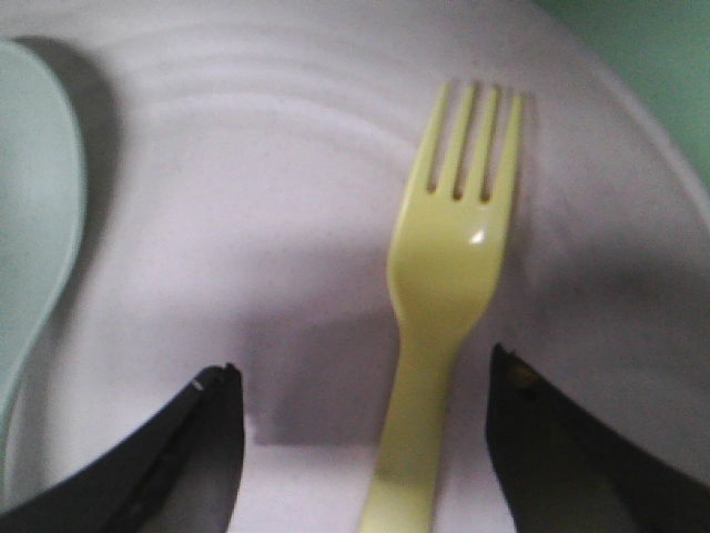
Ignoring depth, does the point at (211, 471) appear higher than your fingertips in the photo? no
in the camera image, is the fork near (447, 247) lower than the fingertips no
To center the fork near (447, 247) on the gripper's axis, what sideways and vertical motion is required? 1.9 cm right, 2.9 cm up
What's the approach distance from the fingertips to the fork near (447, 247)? 1.8 cm
